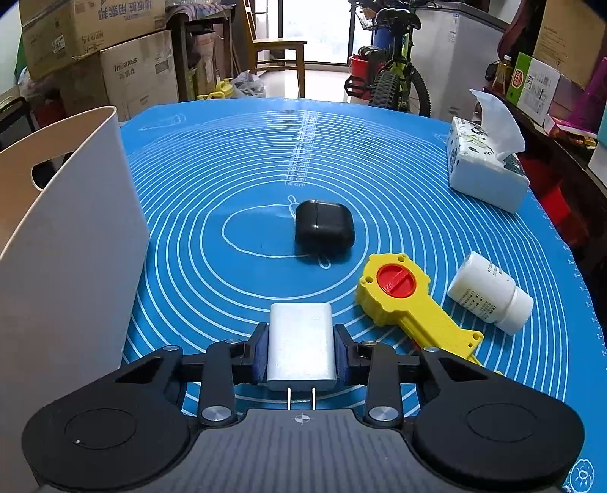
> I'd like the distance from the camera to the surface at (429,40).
103.5 centimeters
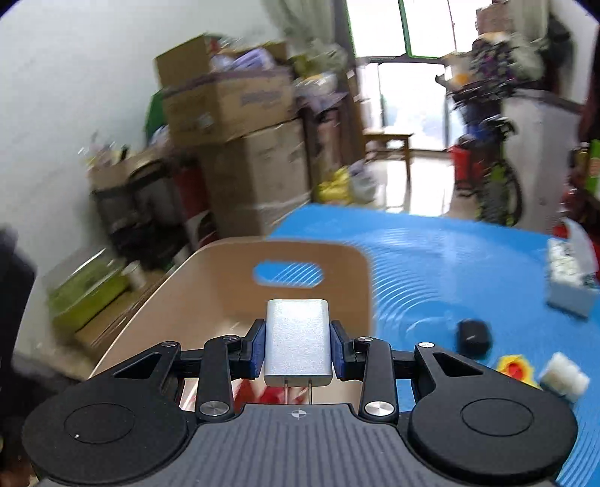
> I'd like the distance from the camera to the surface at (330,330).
12.0 centimeters
